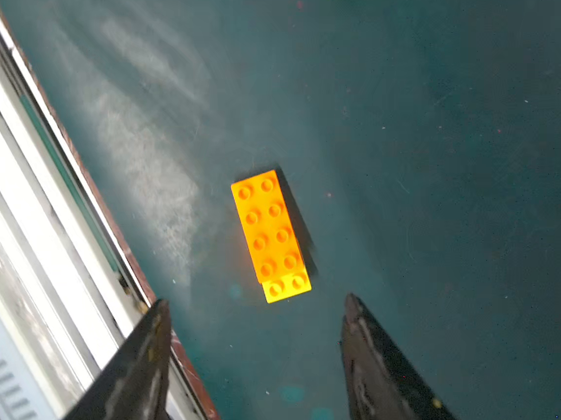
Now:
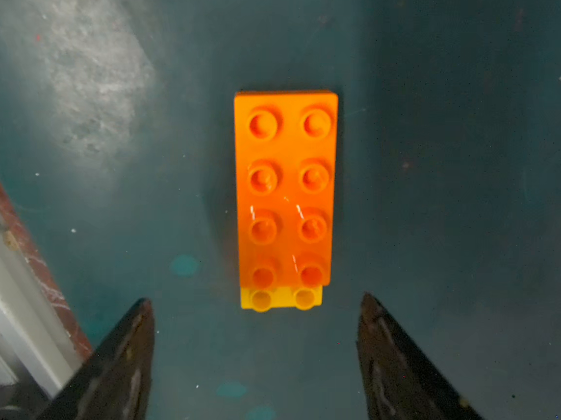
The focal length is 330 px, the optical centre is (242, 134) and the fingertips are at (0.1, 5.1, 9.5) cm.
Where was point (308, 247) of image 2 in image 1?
[283, 247]
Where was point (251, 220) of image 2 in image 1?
[252, 240]
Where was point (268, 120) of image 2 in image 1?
[246, 190]
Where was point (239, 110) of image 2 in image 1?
[233, 190]
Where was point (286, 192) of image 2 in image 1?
[264, 221]
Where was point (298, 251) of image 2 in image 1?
[279, 250]
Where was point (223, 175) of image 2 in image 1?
[236, 226]
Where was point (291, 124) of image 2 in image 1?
[256, 189]
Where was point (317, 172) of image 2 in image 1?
[275, 207]
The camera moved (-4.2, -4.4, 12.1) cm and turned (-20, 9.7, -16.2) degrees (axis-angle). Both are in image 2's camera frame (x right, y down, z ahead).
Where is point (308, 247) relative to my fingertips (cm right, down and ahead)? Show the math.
Same point in image 1: (283, 247)
Lens distortion: small
With the camera's turn undone = (283, 247) rotated by (20, -9.7, 16.2) degrees = (211, 128)
Shift in y = 128 - 247 = -119 px
Pixels from centre = 128 - 134 = -6 px
Depth = (focal length * move down - pixels from centre * move ahead) / shift = (330 * (-4.4) - (-6) * 12.1) / (-119) = (-1452 - (-72.6)) / (-119) = -1379.4 / (-119) = 11.6 cm
Right of the camera: about 2.3 cm
Down from the camera: about 3.7 cm
From the fingertips = (right, down, depth) - fingertips = (2.3, 3.7, 11.6) - (0.1, 5.1, 9.5) = (2.2, -1.4, 2.1) cm
Between the fingers? no
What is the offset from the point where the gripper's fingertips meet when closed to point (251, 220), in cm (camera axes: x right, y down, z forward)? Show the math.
Same point in image 1: (252, 240)
Lens distortion: small
With the camera's turn undone = (252, 240) rotated by (20, -9.7, 16.2) degrees = (184, 114)
Shift in y = 114 - 220 = -106 px
Pixels from centre = 114 - 134 = -20 px
Depth = (focal length * move down - pixels from centre * move ahead) / shift = (330 * (-4.4) - (-20) * 12.1) / (-106) = (-1452 - (-242)) / (-106) = -1210 / (-106) = 11.4 cm
Right of the camera: about 0.3 cm
Down from the camera: about 2.8 cm
From the fingertips = (right, down, depth) - fingertips = (0.3, 2.8, 11.4) - (0.1, 5.1, 9.5) = (0.2, -2.3, 1.9) cm
Between the fingers? no
